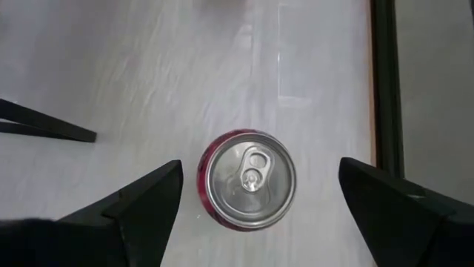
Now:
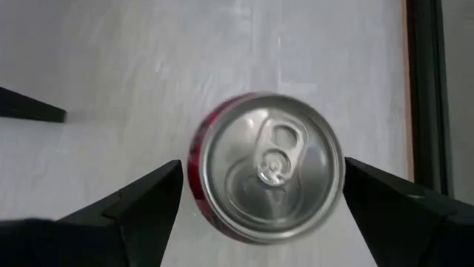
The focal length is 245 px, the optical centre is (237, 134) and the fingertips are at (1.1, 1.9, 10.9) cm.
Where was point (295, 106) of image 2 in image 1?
[266, 141]
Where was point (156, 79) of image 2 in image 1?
[167, 108]
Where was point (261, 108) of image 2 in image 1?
[244, 142]
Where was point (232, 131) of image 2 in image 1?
[225, 157]
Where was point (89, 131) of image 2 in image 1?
[115, 149]
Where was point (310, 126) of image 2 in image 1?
[276, 153]
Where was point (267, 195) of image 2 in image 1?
[247, 197]
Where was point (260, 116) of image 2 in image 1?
[243, 147]
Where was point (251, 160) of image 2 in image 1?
[237, 176]
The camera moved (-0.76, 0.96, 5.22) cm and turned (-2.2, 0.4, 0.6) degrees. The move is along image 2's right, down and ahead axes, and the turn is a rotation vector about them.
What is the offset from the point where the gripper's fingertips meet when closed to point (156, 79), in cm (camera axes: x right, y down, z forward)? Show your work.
Same point in image 1: (167, 108)
Lens distortion: small
With the camera's turn undone = (167, 108) rotated by (2.2, -0.4, -0.6) degrees = (164, 99)
Parallax in y = 99 − 79 = 20 px
Pixels from centre = 99 − 134 = -35 px
Depth = (focal length × move down − pixels from centre × move ahead) / parallax = (245 × 0.96 − (-35) × 5.22) / 20 = (235.2 − (-182.7)) / 20 = 417.9 / 20 = 20.9 cm
Right of the camera = (x − centre x) × depth / focal length = (156 − 237) × 20.9 / 245 = -6.9 cm
Down from the camera = (y − centre y) × depth / focal length = (79 − 134) × 20.9 / 245 = -4.7 cm
Offset = (right, down, depth) − fingertips = (-6.9, -4.7, 20.9) − (1.1, 1.9, 10.9) = (-8.0, -6.6, 10.0) cm
Would closing now pinch that exact spot? no
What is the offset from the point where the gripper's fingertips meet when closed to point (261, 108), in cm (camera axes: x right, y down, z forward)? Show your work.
Same point in image 1: (244, 142)
Lens distortion: small
With the camera's turn undone = (244, 142) rotated by (2.2, -0.4, -0.6) degrees = (242, 133)
Parallax in y = 133 − 108 = 25 px
Pixels from centre = 133 − 134 = -1 px
Depth = (focal length × move down − pixels from centre × move ahead) / parallax = (245 × 0.96 − (-1) × 5.22) / 25 = (235.2 − (-5.22)) / 25 = 240.42 / 25 = 9.6 cm
Right of the camera = (x − centre x) × depth / focal length = (261 − 237) × 9.6 / 245 = 0.9 cm
Down from the camera = (y − centre y) × depth / focal length = (108 − 134) × 9.6 / 245 = -1.0 cm
Offset = (right, down, depth) − fingertips = (0.9, -1.0, 9.6) − (1.1, 1.9, 10.9) = (-0.2, -2.9, -1.3) cm
Would closing now pinch that exact spot? no
